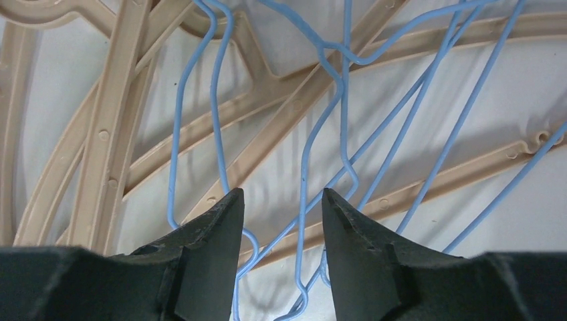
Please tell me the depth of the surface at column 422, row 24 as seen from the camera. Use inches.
7.4 inches
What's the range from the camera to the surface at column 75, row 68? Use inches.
8.3 inches
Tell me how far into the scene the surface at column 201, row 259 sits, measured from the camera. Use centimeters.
7.2 centimeters
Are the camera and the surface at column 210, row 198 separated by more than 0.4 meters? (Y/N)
N
